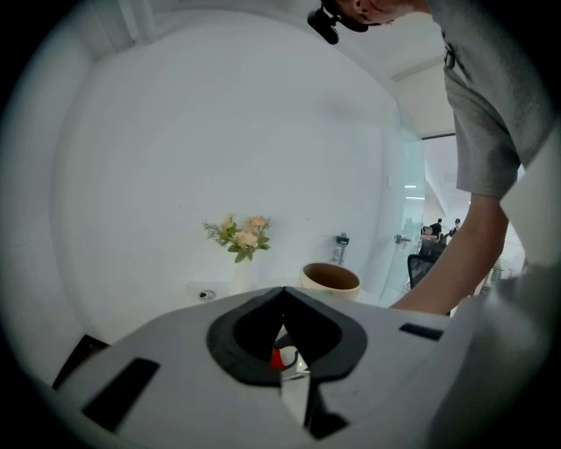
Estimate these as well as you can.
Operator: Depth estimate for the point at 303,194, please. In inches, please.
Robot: about 23.7 inches
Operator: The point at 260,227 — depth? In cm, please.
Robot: about 42.0 centimetres
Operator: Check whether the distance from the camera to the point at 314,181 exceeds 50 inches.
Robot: no
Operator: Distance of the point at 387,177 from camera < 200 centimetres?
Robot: yes
